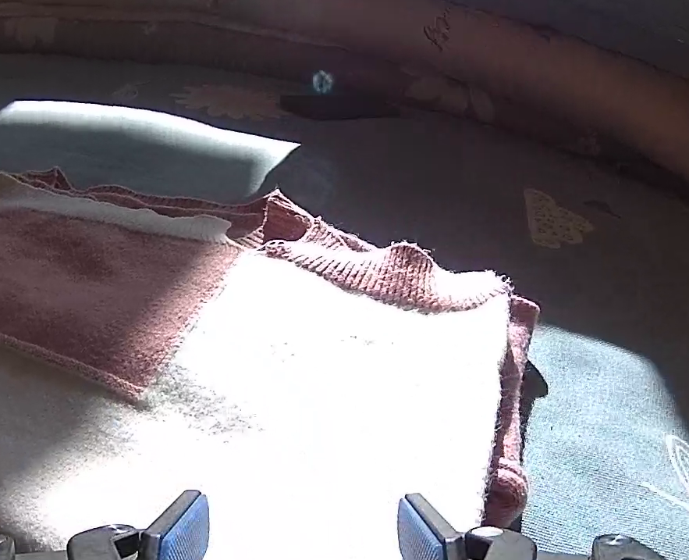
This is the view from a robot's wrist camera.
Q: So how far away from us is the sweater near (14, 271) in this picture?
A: Approximately 11.1 inches.
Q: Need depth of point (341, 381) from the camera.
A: Approximately 9.6 inches.
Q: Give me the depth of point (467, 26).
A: Approximately 27.9 inches.
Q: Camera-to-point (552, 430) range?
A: Approximately 10.4 inches.
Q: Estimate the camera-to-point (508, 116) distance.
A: Approximately 30.5 inches.
